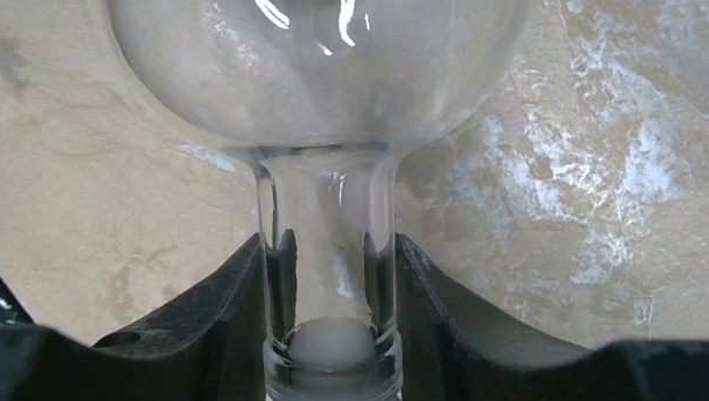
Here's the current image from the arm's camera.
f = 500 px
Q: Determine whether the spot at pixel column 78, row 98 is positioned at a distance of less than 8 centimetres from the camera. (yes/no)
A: no
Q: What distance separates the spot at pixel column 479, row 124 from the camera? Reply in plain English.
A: Looking through the camera, the spot at pixel column 479, row 124 is about 16.9 centimetres away.
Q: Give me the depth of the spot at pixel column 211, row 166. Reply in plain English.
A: Measured from the camera, the spot at pixel column 211, row 166 is 18.9 centimetres away.
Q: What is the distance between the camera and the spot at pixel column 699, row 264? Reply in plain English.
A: From the lens, the spot at pixel column 699, row 264 is about 16.7 centimetres away.
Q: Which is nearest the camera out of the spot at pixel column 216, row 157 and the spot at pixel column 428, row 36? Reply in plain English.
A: Between the spot at pixel column 216, row 157 and the spot at pixel column 428, row 36, the one that comes first in depth is the spot at pixel column 428, row 36.
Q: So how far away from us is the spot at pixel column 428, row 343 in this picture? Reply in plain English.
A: The distance between the camera and the spot at pixel column 428, row 343 comes out to 10.6 centimetres.
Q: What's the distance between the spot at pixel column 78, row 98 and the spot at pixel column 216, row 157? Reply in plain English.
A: The spot at pixel column 216, row 157 lies at a distance from the spot at pixel column 78, row 98 of about 6.2 centimetres.
